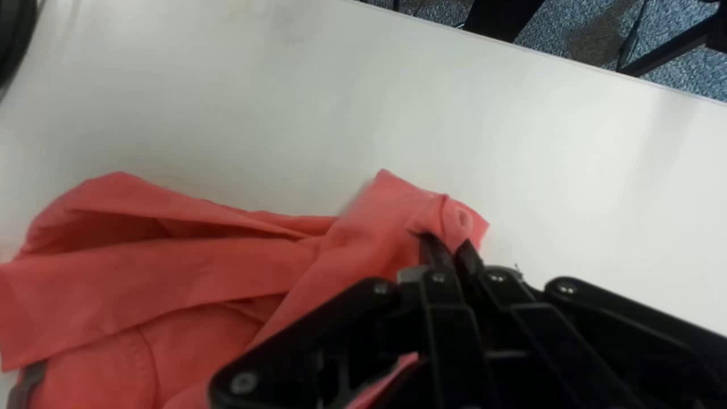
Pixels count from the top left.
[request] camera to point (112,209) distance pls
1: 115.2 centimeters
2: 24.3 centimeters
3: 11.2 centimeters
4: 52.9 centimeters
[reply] 2
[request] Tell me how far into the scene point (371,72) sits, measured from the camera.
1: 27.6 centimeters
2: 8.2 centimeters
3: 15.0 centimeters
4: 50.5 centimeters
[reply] 1
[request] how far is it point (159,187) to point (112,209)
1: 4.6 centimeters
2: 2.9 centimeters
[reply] 2
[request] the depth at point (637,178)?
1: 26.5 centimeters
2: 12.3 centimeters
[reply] 1
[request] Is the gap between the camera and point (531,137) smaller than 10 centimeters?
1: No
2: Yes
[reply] 1
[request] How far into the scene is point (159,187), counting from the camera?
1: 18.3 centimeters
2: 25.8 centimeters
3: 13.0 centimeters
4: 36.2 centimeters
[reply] 2
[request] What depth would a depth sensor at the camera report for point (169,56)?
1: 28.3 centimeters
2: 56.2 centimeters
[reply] 1
